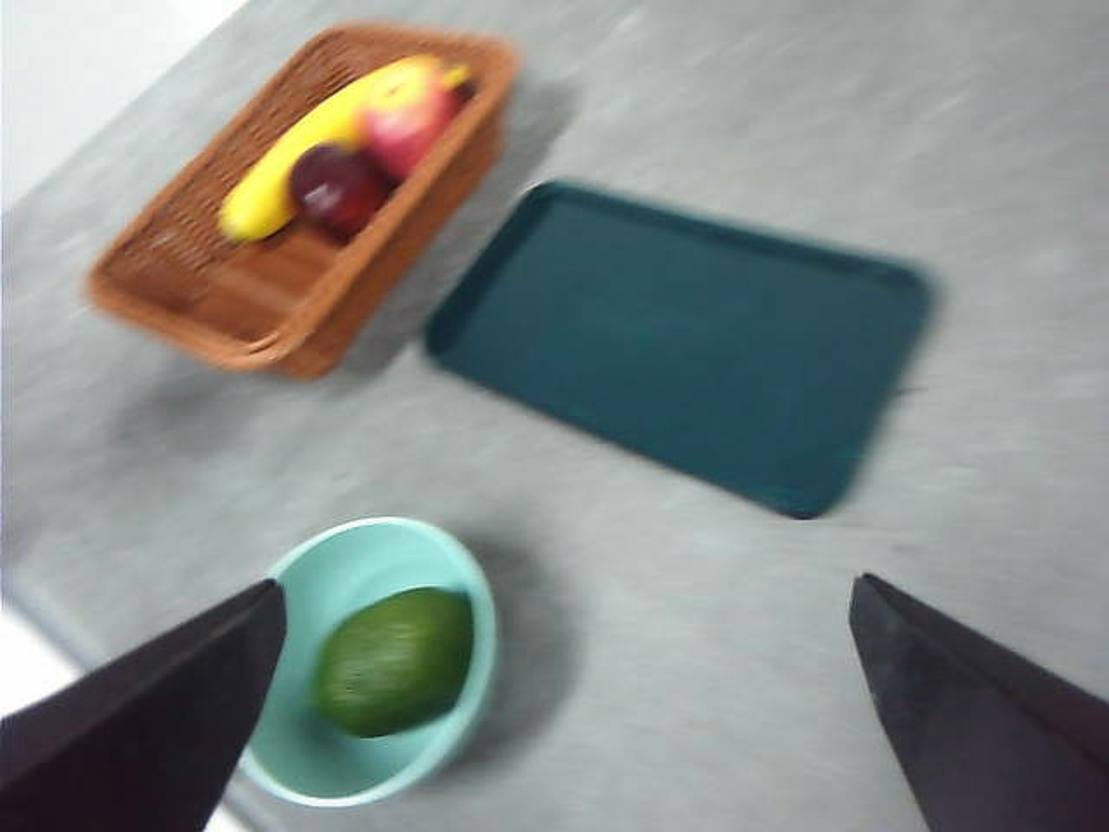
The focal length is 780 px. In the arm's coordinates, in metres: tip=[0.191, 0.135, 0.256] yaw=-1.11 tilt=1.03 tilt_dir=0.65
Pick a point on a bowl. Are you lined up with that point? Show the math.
Bowl: pixel (330, 572)
Spot straight below the gripper: below the picture
Error right in the picture ≈ -0.176 m
Error up in the picture ≈ 0.109 m
Picture right, in the arm's axes = (cos(yaw), sin(yaw)) = (cos(-1.11), sin(-1.11)) = (0.445, -0.896)
Picture up, in the arm's axes = (-sin(yaw), cos(yaw)) = (0.896, 0.445)
Move = error right × picture right + error up × picture up = -0.176 × (0.445, -0.896) + 0.109 × (0.896, 0.445) = (0.019, 0.206) m
New position = tip + move = (0.191, 0.135) + (0.019, 0.206) = (0.210, 0.341) m
Distance to move = √(0.019² + 0.206²) = 0.207 m
Lined up (within 0.02 m)? 0.207 ≥ 0.02, so no
